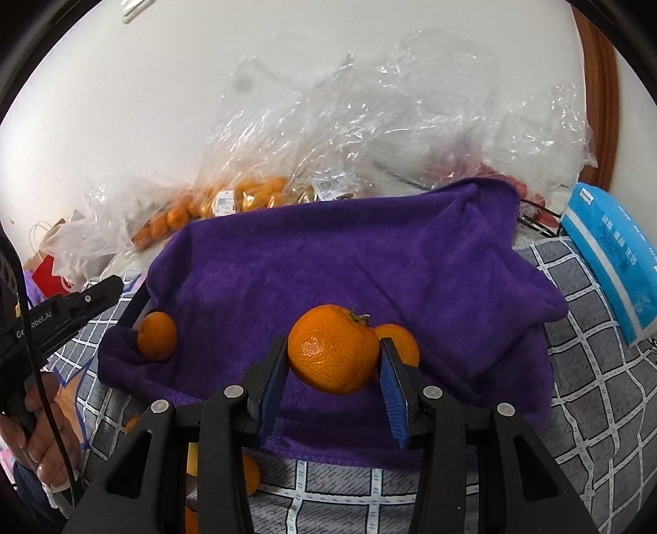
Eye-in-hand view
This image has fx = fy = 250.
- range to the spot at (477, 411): 0.068 metres
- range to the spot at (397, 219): 0.226 metres
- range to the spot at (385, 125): 0.211 metres
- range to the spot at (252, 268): 0.238 metres
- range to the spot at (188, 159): 0.369 metres
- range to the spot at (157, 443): 0.047 metres
